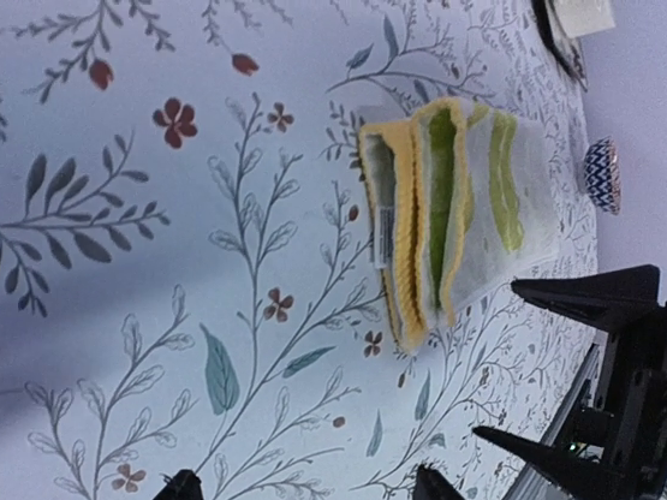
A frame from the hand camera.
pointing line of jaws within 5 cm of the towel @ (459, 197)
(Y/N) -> N
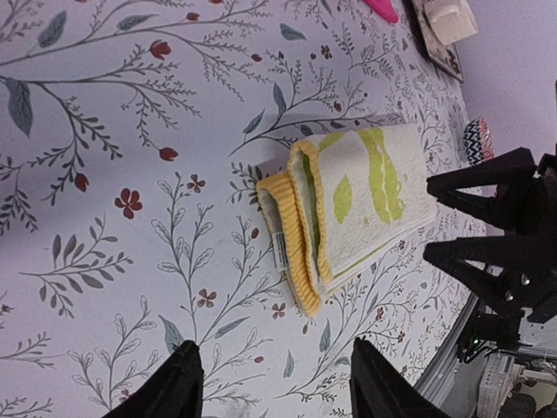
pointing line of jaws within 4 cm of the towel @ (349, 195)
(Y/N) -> N
